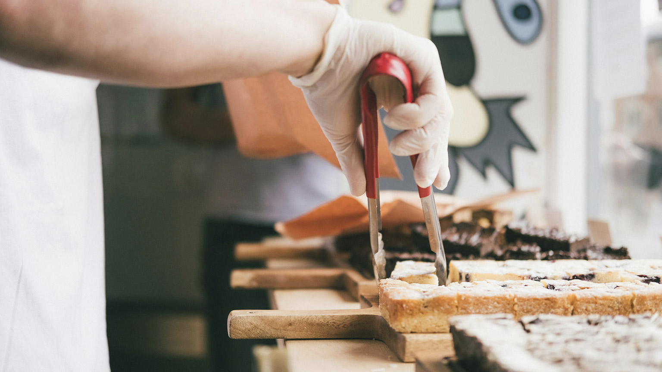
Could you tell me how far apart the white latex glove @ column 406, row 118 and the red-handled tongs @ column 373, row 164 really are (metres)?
0.061 m.

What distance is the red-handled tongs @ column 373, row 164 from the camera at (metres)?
0.507 m.

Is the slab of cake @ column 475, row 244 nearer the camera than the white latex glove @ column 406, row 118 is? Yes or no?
No.

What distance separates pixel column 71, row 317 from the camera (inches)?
22.4 in.

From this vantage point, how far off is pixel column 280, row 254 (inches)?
35.1 in.

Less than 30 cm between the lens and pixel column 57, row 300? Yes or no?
No.

